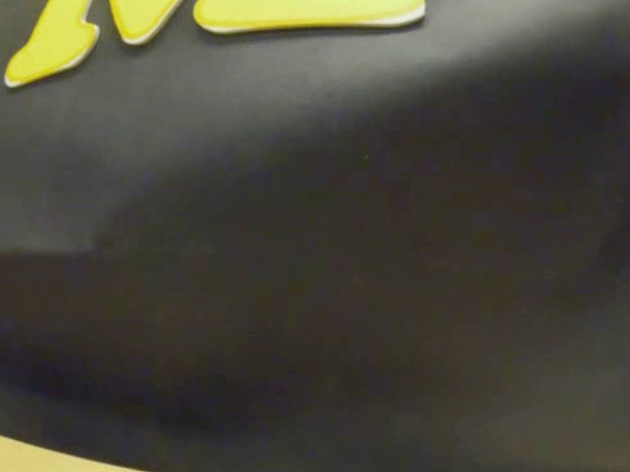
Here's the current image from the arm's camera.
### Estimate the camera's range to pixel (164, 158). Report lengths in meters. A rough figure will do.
0.24 m

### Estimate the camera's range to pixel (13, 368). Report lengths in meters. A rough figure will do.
0.26 m

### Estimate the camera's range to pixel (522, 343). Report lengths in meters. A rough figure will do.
0.23 m

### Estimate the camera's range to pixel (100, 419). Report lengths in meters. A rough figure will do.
0.26 m

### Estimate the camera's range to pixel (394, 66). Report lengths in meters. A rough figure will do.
0.22 m

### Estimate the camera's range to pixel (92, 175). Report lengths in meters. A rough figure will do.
0.24 m

